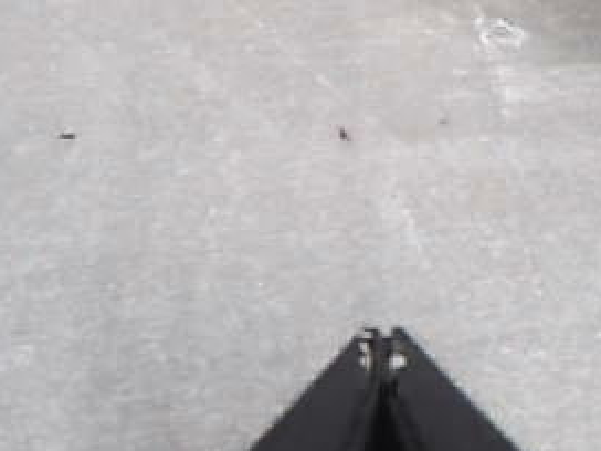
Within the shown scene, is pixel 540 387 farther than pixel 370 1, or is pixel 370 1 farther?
pixel 370 1

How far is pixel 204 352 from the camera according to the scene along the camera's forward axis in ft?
0.739

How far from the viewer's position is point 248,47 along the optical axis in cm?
29.8

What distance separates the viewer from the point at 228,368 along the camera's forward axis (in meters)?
0.222

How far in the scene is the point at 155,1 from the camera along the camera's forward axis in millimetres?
313

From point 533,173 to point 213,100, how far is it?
0.091 metres

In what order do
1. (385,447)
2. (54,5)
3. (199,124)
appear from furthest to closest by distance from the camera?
(54,5) > (199,124) > (385,447)

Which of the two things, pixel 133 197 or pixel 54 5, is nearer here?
pixel 133 197

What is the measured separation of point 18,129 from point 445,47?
12.4cm

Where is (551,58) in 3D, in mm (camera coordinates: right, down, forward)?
(75, -50, 295)

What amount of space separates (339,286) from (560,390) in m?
0.056

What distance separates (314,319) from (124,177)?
66 mm

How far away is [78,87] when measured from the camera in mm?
284

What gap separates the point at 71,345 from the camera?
0.227 metres

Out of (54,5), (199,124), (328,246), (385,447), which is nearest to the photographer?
(385,447)

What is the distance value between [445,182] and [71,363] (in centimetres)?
10.2

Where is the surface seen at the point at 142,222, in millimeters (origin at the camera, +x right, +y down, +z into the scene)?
(-39, -1, 251)

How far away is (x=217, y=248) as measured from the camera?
9.64 inches

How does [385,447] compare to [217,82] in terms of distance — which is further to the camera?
[217,82]

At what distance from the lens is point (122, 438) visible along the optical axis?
0.694ft

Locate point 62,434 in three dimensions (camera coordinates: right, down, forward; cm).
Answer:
(-4.8, 4.2, 21.2)

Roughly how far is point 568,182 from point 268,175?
79 mm

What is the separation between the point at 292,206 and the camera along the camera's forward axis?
25.4cm
